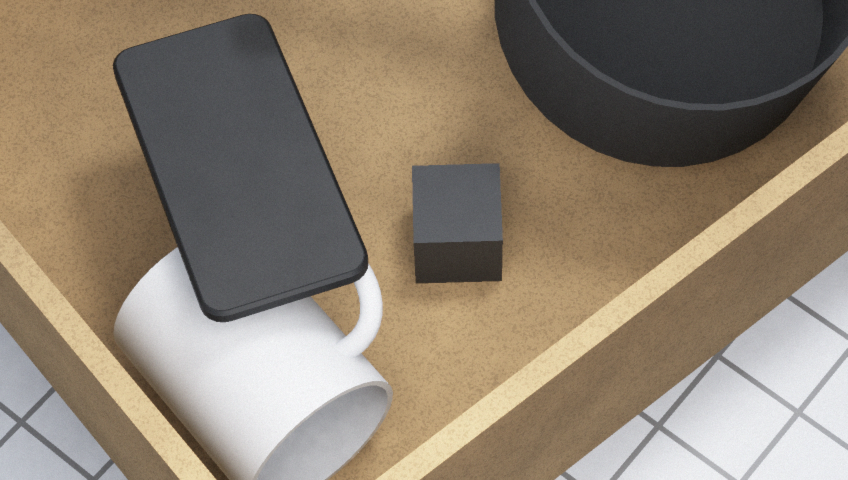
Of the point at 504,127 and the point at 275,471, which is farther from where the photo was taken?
the point at 504,127

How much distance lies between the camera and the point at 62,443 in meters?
1.094

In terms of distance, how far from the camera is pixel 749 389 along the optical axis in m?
1.100

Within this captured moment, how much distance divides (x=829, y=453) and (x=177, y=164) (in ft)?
1.075

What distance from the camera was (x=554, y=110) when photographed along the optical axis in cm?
111.0

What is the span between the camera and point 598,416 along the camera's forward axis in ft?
3.461

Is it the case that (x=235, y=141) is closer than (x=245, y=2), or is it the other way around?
(x=235, y=141)

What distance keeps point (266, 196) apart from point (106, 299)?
0.130 metres

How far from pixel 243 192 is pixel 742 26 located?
0.271 metres

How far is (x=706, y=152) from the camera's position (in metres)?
1.107

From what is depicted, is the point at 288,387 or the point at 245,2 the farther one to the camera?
the point at 245,2

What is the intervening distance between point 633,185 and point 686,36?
77 mm

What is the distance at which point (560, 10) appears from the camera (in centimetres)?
113.8

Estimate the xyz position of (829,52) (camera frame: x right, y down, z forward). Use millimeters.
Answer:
(190, -88, 1098)

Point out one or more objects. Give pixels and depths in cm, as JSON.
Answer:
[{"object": "mug", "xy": [258, 376], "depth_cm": 101.6}, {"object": "phone", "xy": [239, 168], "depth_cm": 104.6}]

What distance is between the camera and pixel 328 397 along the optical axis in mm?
1010

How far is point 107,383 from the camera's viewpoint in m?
0.976

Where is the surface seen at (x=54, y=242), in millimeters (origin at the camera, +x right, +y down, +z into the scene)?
(-180, 1, 1140)
